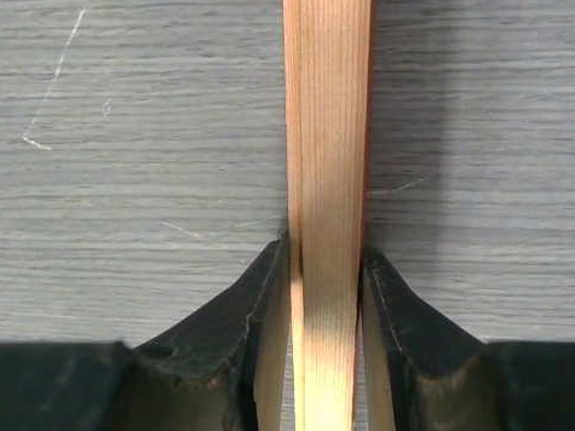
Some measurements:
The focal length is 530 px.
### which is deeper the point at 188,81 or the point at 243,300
the point at 188,81

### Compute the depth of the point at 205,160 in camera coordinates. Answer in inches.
about 5.8 in

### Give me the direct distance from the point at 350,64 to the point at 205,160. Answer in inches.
about 2.1 in

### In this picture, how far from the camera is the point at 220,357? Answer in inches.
about 2.9 in

